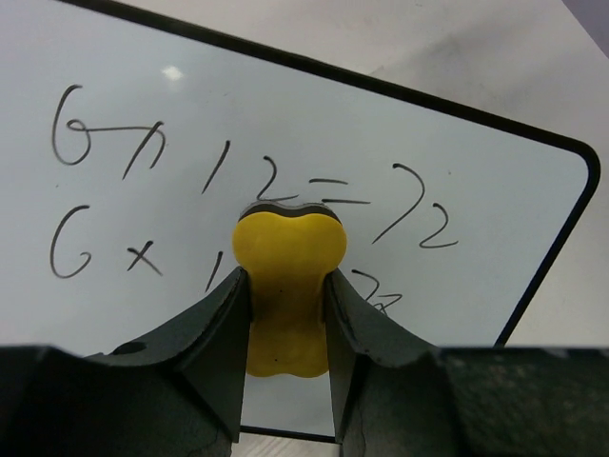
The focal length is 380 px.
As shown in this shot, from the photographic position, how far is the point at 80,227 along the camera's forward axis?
6.83 inches

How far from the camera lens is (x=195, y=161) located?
0.165m

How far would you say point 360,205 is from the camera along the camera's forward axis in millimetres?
178

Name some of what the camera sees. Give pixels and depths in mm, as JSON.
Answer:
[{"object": "yellow eraser", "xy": [287, 239], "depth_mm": 134}]

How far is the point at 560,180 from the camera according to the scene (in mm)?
177

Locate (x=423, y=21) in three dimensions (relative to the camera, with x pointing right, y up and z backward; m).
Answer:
(0.125, 0.217, -0.380)

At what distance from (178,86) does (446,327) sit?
0.589 ft

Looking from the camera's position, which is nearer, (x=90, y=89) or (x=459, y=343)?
(x=90, y=89)

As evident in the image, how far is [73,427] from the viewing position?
0.030 meters

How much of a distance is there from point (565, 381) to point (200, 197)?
0.157 m

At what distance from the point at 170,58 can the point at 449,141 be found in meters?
0.124

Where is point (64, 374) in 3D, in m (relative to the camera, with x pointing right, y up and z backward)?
(-0.021, -0.012, -0.032)

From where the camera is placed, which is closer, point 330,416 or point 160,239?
point 330,416

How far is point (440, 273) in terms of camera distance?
193 millimetres

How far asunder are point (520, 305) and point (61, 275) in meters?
0.240

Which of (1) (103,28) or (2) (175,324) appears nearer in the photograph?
(2) (175,324)

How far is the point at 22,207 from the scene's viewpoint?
168 mm

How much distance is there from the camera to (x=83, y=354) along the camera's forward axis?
0.661 ft
